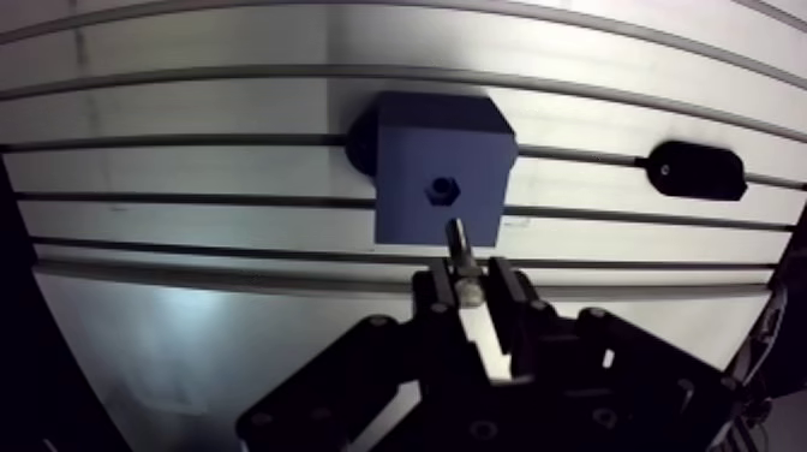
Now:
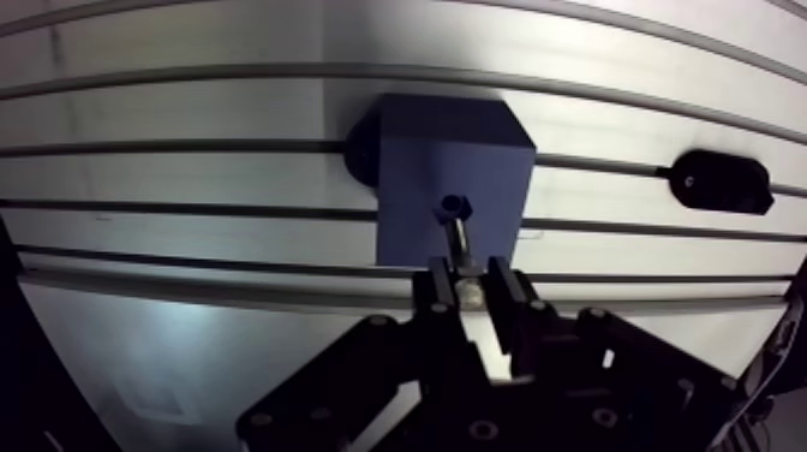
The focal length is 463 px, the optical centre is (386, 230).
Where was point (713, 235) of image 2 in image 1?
[693, 223]
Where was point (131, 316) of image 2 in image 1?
[142, 303]
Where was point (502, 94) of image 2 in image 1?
[488, 91]
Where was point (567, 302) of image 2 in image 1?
[554, 287]
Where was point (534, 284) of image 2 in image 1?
[523, 269]
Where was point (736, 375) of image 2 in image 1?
[725, 365]
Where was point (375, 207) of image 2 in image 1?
[373, 195]
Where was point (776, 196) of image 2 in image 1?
[749, 184]
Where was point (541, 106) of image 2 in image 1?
[524, 102]
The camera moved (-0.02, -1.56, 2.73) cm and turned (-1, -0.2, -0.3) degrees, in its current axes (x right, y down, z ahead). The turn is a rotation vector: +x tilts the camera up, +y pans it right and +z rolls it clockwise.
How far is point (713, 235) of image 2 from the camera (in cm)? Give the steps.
Same point in image 1: (693, 223)
Lens distortion: too large to triangulate
Depth by eye ~ 32.2 cm
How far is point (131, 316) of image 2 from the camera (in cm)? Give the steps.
Same point in image 1: (142, 303)
Lens distortion: too large to triangulate
Depth by eye ~ 35.9 cm
